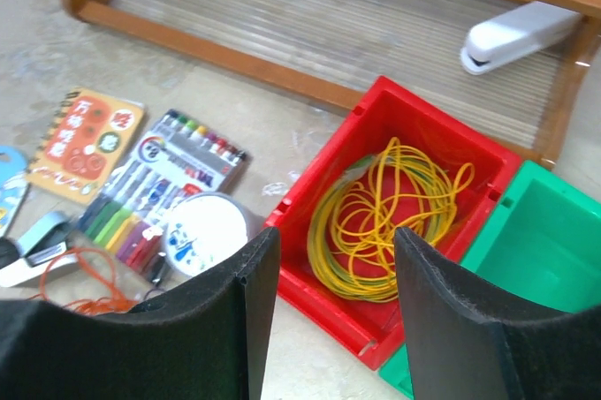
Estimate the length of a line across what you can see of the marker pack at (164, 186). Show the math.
Real size ≈ 14.0 cm
Endpoints: (115, 256), (207, 128)
Size in pixels = √((207 - 115)² + (256 - 128)²) = 158 px
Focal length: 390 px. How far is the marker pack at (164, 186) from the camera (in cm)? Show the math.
Depth = focal length × real size / size in pixels = 390 × 14.0 / 158 = 34.6 cm
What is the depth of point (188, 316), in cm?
6.3
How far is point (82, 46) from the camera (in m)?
0.408
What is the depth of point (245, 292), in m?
0.092
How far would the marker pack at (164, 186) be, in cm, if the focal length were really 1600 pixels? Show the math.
Depth = focal length × real size / size in pixels = 1600 × 14.0 / 158 = 141.8 cm
